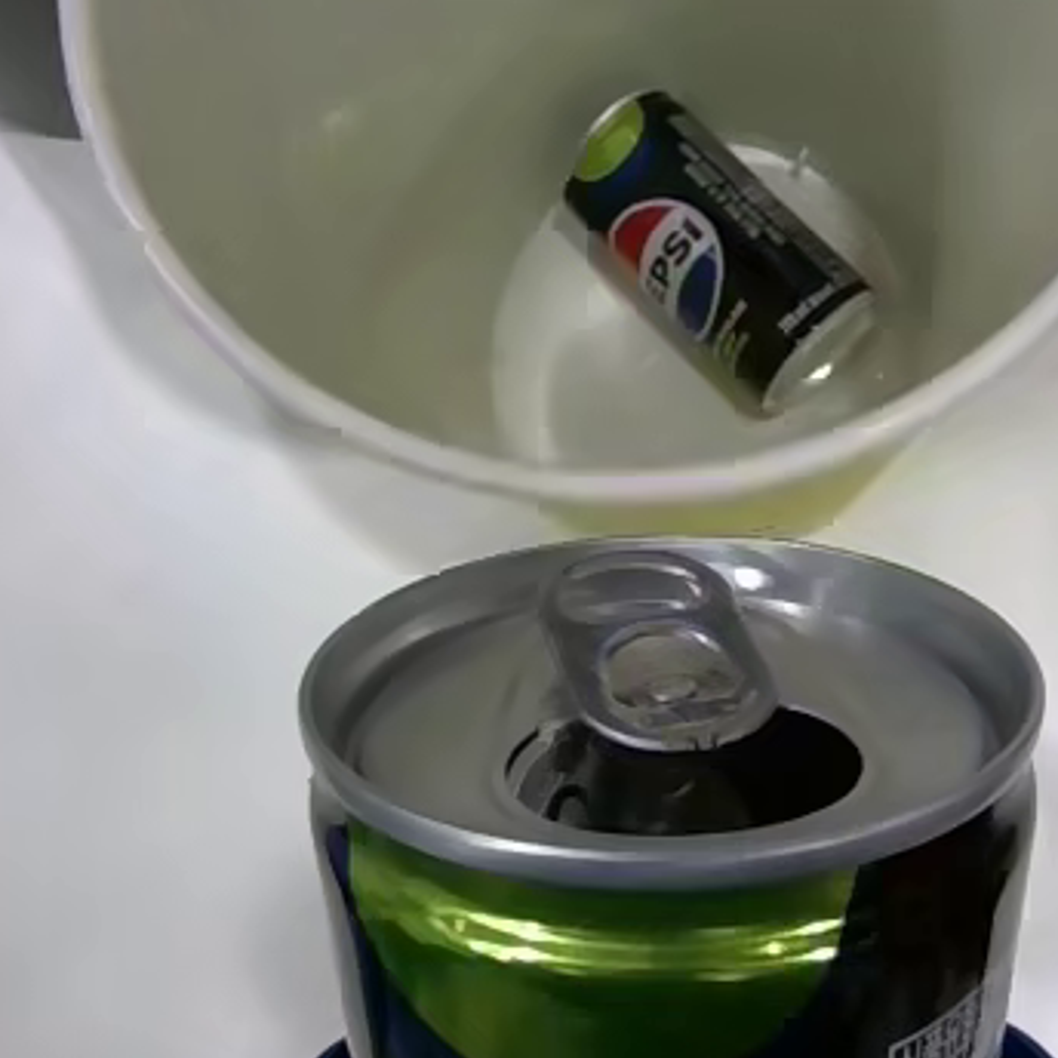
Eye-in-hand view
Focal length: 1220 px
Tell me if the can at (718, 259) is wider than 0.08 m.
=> no
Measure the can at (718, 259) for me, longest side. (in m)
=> about 0.115 m
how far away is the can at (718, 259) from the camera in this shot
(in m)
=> about 0.388 m
